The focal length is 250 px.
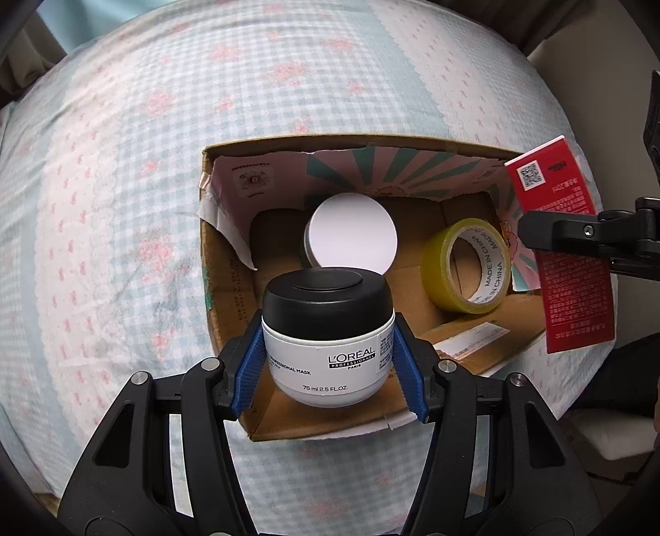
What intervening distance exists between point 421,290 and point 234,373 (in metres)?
0.219

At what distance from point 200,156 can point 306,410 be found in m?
0.256

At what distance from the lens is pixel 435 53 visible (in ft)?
1.100

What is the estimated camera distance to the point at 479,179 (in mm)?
237

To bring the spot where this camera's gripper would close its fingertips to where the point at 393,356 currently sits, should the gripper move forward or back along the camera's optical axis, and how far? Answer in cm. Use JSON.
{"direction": "back", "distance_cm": 2.2}

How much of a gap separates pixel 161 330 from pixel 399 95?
15.85 inches

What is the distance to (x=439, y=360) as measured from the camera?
3.11 inches

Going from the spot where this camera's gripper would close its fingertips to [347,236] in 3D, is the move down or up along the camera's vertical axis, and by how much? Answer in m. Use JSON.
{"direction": "up", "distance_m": 0.048}

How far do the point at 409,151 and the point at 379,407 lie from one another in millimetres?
177

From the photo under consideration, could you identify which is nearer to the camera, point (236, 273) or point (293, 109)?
point (236, 273)

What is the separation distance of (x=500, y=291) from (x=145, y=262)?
374 mm

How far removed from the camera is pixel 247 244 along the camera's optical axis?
21.1 cm

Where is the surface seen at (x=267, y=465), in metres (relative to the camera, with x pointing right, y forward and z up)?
(-0.066, 0.193, -0.220)

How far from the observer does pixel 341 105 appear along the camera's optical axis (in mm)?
273

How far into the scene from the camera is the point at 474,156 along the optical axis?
0.603 ft

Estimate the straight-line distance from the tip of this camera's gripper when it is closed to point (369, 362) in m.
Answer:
0.040

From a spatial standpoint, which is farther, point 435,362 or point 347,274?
point 347,274

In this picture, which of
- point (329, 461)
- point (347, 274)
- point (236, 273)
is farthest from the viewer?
point (329, 461)

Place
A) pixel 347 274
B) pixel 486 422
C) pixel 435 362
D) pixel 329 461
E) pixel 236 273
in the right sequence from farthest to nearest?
pixel 486 422 > pixel 329 461 > pixel 236 273 > pixel 347 274 > pixel 435 362

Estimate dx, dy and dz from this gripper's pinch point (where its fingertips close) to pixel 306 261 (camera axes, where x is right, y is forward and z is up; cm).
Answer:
(-2.0, 8.1, 2.9)

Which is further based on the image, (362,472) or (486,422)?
(486,422)

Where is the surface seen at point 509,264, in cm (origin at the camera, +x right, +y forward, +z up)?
(20.3, 23.8, -1.0)

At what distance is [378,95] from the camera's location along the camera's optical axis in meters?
0.286

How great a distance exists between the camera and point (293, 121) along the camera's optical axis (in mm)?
257

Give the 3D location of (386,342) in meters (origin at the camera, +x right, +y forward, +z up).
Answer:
(0.023, 0.101, -0.037)

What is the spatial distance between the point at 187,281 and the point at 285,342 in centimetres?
16.7

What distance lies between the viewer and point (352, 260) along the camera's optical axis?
0.578ft
